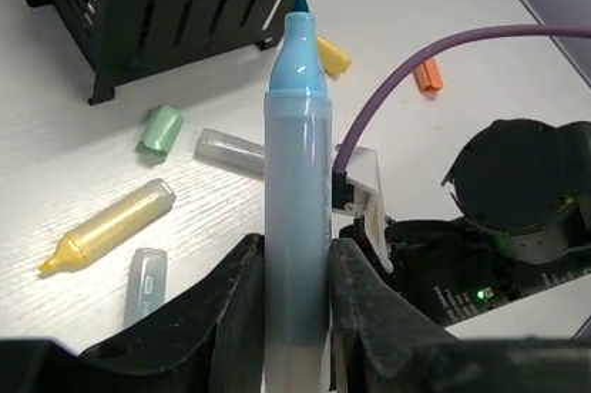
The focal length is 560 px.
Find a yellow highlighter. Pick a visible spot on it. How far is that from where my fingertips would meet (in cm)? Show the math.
Where the fingertips would meet: pixel (299, 246), depth ≈ 14.9 cm
Yellow highlighter: pixel (120, 221), depth ≈ 38.1 cm
Ahead = object depth - fingertip depth = 38.1 - 14.9 = 23.2 cm
Right of the fingertips ≈ -13.2 cm
Down from the fingertips ≈ 0.8 cm
Total distance = √(ahead² + right² + down²) = √(23.2² + (-13.2)² + 0.8²) = 26.7 cm
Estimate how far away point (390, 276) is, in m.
0.318
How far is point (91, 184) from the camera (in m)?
0.395
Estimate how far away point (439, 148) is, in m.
0.560
